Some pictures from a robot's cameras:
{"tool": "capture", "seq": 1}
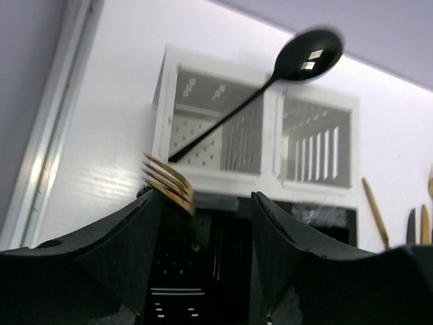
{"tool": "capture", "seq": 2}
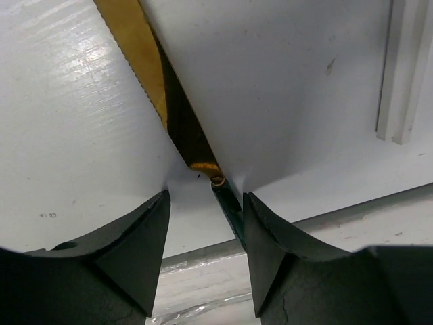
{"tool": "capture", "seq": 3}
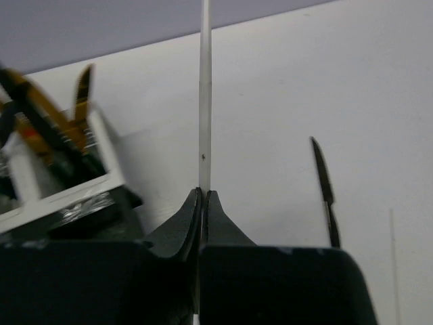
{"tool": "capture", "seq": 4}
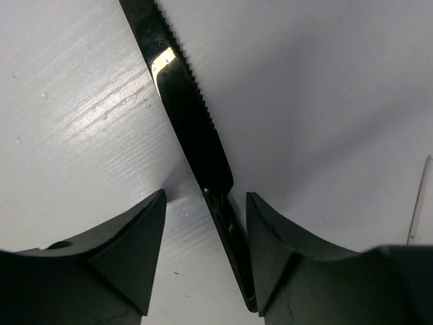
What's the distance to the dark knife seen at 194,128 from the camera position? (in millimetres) 129
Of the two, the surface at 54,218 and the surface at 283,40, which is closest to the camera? surface at 283,40
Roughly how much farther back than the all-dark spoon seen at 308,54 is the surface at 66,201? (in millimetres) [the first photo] 77
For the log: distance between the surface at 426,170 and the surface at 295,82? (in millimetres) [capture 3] 282
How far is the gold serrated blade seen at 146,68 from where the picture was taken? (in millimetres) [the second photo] 94
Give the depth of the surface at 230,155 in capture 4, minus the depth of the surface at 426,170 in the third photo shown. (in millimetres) -334
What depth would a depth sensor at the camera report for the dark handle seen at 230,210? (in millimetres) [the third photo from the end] 156
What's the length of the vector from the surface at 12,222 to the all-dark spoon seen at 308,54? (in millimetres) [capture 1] 335
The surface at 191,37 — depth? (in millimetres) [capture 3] 492
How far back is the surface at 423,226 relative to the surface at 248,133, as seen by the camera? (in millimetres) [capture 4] 21
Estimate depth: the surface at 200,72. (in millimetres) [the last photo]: 121
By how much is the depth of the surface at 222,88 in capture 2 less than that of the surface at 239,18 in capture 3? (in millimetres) 398
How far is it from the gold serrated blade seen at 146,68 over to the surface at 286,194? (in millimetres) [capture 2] 106
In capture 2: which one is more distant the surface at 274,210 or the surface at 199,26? surface at 274,210
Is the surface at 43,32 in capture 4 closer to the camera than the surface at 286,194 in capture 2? Yes
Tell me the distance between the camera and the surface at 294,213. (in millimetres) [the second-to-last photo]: 429
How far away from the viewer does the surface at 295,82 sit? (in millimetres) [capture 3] 490
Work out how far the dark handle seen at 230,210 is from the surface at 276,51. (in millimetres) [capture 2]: 92
